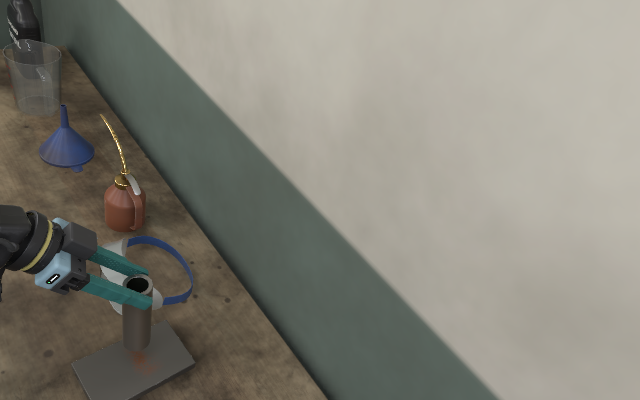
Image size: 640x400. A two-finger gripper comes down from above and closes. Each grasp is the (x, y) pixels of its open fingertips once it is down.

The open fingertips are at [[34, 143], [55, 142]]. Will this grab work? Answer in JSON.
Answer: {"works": false, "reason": "finger_hits_object"}

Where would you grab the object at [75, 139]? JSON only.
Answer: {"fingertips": [[54, 116], [75, 117]]}

